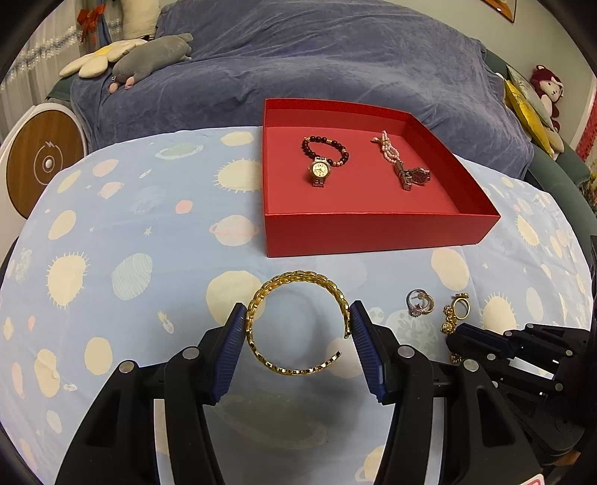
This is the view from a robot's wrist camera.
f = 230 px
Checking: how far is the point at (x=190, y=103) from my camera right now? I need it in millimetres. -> ~624mm
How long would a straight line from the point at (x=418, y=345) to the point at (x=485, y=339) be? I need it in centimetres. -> ~5.5cm
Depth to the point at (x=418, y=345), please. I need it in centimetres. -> ~15.0cm
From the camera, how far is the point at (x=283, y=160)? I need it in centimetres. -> ~26.5cm
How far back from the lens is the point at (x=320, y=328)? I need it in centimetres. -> ~15.6cm
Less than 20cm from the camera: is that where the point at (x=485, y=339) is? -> yep
